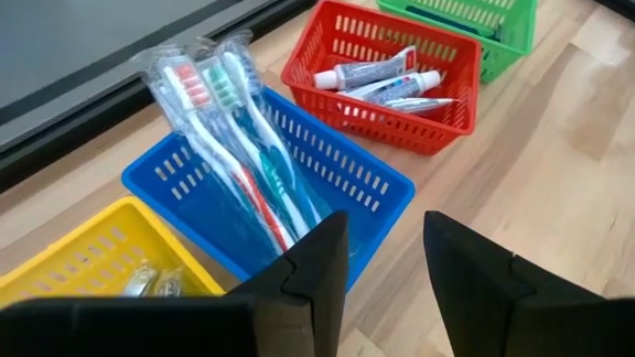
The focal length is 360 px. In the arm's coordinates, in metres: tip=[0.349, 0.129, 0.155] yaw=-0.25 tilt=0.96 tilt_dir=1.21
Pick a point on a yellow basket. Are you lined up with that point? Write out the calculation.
Yellow basket: at (77, 257)
Going straight down, the gripper lands at: (336, 329)
Offset right in the picture ≈ -0.156 m
Offset up in the picture ≈ 0.027 m
Picture right, in the arm's axes = (cos(yaw), sin(yaw)) = (cos(-0.25), sin(-0.25)) = (0.969, -0.247)
Picture up, in the arm's axes = (-sin(yaw), cos(yaw)) = (0.247, 0.969)
Move = offset right · picture right + offset up · picture up = -0.156 · (0.969, -0.247) + 0.027 · (0.247, 0.969) = (-0.144, 0.065) m
New position = tip + move = (0.349, 0.129) + (-0.144, 0.065) = (0.205, 0.194) m
Distance to move = √((-0.144)² + 0.065²) = 0.158 m
Lined up (within 0.02 m)? 0.158 ≥ 0.02, so no
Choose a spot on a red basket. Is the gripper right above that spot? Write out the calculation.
Red basket: at (332, 43)
Going straight down, the gripper lands at: (336, 329)
Offset right in the picture ≈ -0.015 m
Offset up in the picture ≈ 0.257 m
Picture right, in the arm's axes = (cos(yaw), sin(yaw)) = (cos(-0.25), sin(-0.25)) = (0.969, -0.247)
Picture up, in the arm's axes = (-sin(yaw), cos(yaw)) = (0.247, 0.969)
Move = offset right · picture right + offset up · picture up = -0.015 · (0.969, -0.247) + 0.257 · (0.247, 0.969) = (0.049, 0.253) m
New position = tip + move = (0.349, 0.129) + (0.049, 0.253) = (0.398, 0.382) m
Distance to move = √(0.049² + 0.253²) = 0.258 m
Lined up (within 0.02 m)? 0.258 ≥ 0.02, so no
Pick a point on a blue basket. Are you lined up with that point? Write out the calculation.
Blue basket: at (332, 175)
Going straight down, the gripper lands at: (336, 329)
Offset right in the picture ≈ -0.009 m
Offset up in the picture ≈ 0.108 m
Picture right, in the arm's axes = (cos(yaw), sin(yaw)) = (cos(-0.25), sin(-0.25)) = (0.969, -0.247)
Picture up, in the arm's axes = (-sin(yaw), cos(yaw)) = (0.247, 0.969)
Move = offset right · picture right + offset up · picture up = -0.009 · (0.969, -0.247) + 0.108 · (0.247, 0.969) = (0.018, 0.107) m
New position = tip + move = (0.349, 0.129) + (0.018, 0.107) = (0.367, 0.236) m
Distance to move = √(0.018² + 0.107²) = 0.109 m
Lined up (within 0.02 m)? 0.109 ≥ 0.02, so no
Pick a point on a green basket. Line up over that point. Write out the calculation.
Green basket: at (458, 4)
Going straight down, the gripper lands at: (336, 329)
Offset right in the picture ≈ 0.126 m
Offset up in the picture ≈ 0.342 m
Picture right, in the arm's axes = (cos(yaw), sin(yaw)) = (cos(-0.25), sin(-0.25)) = (0.969, -0.247)
Picture up, in the arm's axes = (-sin(yaw), cos(yaw)) = (0.247, 0.969)
Move = offset right · picture right + offset up · picture up = 0.126 · (0.969, -0.247) + 0.342 · (0.247, 0.969) = (0.207, 0.300) m
New position = tip + move = (0.349, 0.129) + (0.207, 0.300) = (0.556, 0.429) m
Distance to move = √(0.207² + 0.300²) = 0.364 m
Lined up before moving (within 0.02 m)? 0.364 ≥ 0.02, so no
